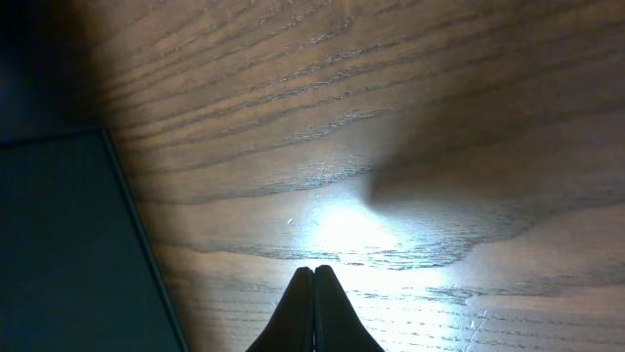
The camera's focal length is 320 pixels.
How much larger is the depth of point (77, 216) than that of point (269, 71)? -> ~2.9 centimetres.
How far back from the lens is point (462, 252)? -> ~10.4 centimetres.
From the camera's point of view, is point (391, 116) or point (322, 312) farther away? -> Point (391, 116).
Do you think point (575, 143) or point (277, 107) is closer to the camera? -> Point (575, 143).
